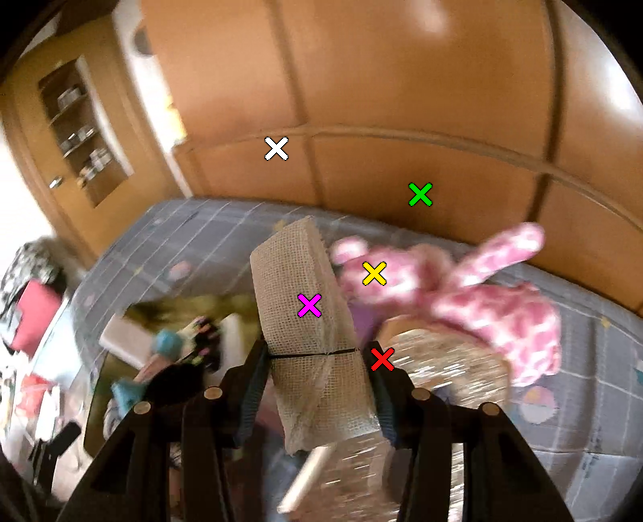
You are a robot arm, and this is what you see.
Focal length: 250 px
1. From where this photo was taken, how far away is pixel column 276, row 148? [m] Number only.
0.420
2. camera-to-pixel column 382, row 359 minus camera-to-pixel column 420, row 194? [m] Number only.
-0.253
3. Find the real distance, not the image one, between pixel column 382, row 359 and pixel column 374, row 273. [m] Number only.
0.123
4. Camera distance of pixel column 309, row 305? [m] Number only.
0.108
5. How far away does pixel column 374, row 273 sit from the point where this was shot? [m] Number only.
0.212
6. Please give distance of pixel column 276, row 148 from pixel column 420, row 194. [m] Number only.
0.278
